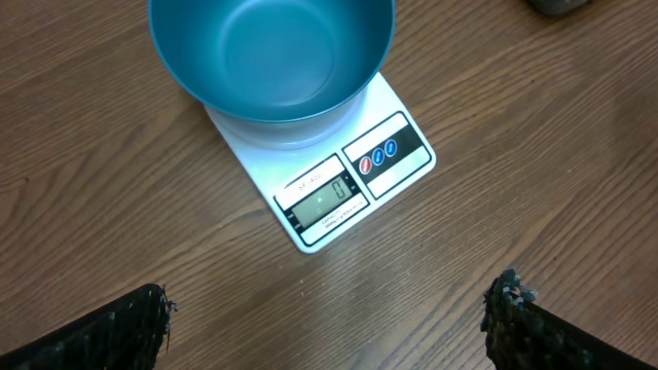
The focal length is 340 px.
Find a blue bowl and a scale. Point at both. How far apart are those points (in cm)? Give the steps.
Blue bowl: at (272, 58), depth: about 28.3 cm
Scale: at (330, 163), depth: about 29.4 cm
Difference in the image plane: about 10.2 cm
Depth difference = 29.4 - 28.3 = 1.1 cm
Total distance = sqrt(difference in the image plane^2 + depth difference^2) = sqrt(10.2^2 + 1.1^2) = 10.3 cm
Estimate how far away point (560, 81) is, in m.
0.348
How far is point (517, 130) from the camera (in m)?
0.336
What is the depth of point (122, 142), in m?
0.305
